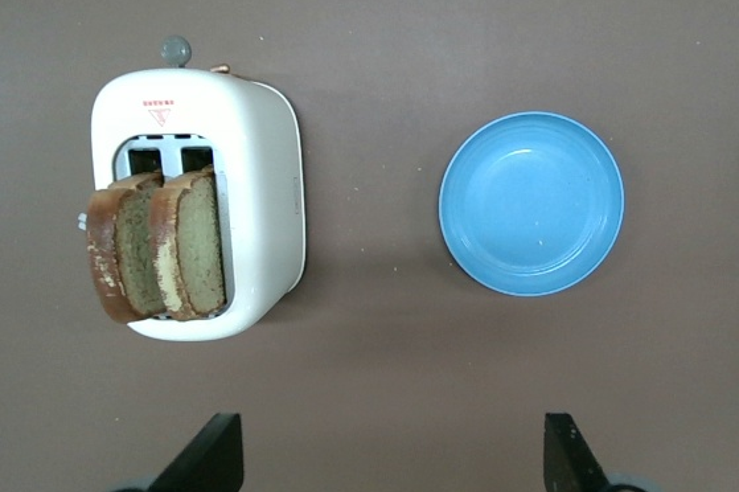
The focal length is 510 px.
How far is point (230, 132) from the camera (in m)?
0.40
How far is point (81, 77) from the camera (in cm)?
54.2
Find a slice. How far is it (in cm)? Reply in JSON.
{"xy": [119, 208], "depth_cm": 35.1}
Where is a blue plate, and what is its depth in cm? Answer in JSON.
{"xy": [530, 208], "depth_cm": 56.4}
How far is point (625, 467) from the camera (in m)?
0.62
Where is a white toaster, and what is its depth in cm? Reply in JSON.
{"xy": [172, 119], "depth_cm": 39.3}
